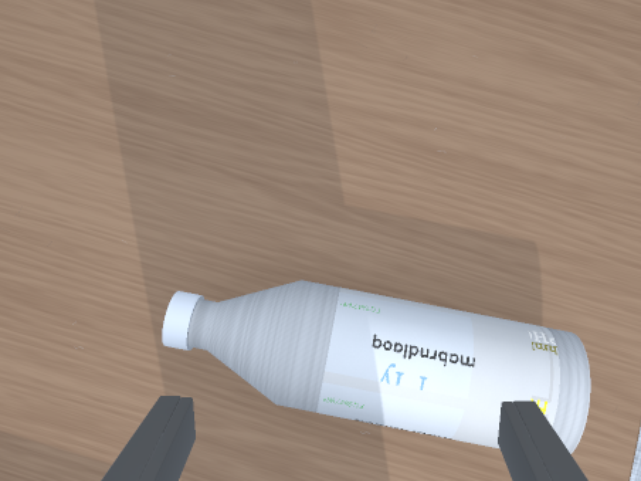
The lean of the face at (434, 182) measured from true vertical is 90 degrees.
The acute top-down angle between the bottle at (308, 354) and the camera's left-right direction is 11 degrees.
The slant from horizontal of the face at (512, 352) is 31 degrees.
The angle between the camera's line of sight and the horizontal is 83 degrees.
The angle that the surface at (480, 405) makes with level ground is 18 degrees.
